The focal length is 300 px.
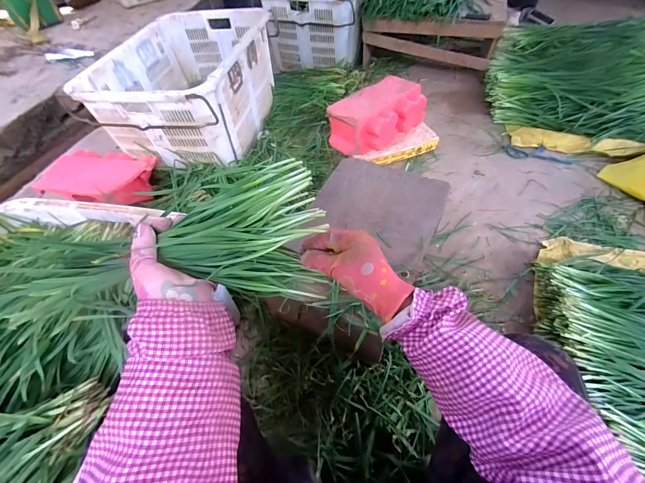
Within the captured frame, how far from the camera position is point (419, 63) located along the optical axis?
1455 mm

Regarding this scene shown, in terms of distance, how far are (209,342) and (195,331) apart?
0.058 feet

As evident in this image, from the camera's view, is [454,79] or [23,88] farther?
[23,88]

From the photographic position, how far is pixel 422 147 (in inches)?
42.54

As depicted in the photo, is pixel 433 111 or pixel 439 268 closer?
pixel 439 268

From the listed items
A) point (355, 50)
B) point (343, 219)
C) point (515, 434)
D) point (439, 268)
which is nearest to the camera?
point (515, 434)

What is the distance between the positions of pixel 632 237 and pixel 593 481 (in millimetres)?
946

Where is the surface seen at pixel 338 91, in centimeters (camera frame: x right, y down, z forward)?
(7.2, -67.7, 132.9)

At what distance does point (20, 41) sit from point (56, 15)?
0.274 m

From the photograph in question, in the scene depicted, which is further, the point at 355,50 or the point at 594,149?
the point at 355,50

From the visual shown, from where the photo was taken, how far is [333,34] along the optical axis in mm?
1285

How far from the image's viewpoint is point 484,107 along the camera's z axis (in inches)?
49.98

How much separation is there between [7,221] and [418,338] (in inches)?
31.53

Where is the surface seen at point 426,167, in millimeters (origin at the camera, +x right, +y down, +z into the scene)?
(379, -270, 1076)

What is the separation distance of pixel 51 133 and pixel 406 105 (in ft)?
5.613

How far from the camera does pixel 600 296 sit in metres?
0.671

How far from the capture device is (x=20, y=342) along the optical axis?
433mm

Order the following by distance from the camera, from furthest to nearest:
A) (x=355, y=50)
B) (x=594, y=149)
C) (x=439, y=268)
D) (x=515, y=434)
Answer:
(x=355, y=50) → (x=594, y=149) → (x=439, y=268) → (x=515, y=434)

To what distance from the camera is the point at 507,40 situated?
1333 mm

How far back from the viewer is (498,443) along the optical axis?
0.266 meters

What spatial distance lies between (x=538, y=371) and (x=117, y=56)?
139.5 centimetres

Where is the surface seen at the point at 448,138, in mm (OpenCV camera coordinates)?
(500, -410, 1172)

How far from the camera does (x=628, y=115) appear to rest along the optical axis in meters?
1.037
